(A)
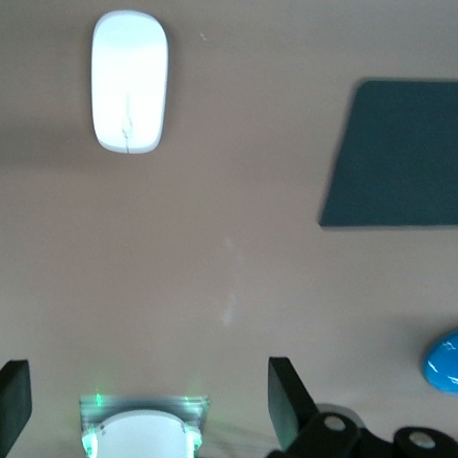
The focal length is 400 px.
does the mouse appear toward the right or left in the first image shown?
left
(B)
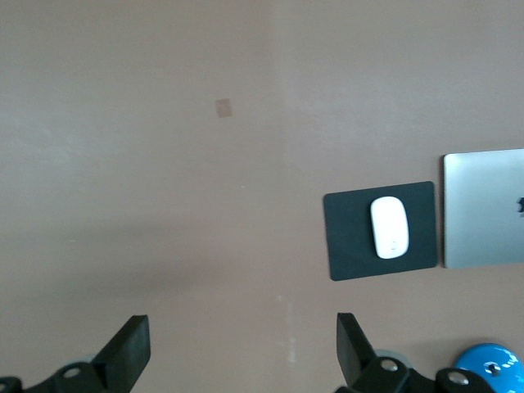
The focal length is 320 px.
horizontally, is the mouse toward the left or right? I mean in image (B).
right
